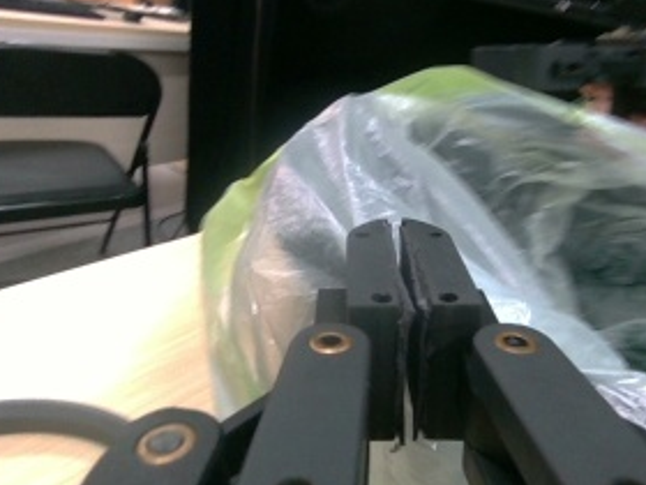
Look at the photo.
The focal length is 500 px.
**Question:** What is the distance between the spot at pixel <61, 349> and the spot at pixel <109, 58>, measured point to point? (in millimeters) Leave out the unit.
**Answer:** 834

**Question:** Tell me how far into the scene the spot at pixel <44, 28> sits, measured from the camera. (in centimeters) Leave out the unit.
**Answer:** 140.6

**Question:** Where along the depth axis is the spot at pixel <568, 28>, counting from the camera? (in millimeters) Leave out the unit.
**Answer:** 1131

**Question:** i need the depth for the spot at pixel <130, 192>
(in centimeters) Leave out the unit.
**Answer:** 132.2

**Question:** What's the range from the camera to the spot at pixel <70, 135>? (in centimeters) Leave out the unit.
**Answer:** 160.2

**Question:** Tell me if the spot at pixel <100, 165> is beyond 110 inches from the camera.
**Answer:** no

